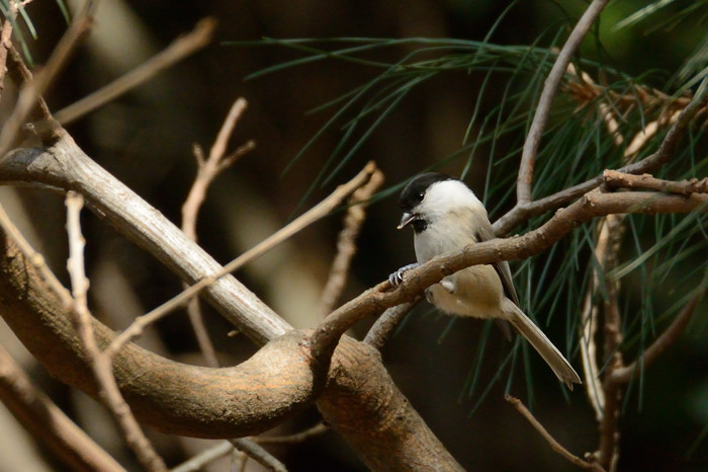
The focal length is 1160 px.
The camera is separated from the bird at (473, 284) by 452mm.
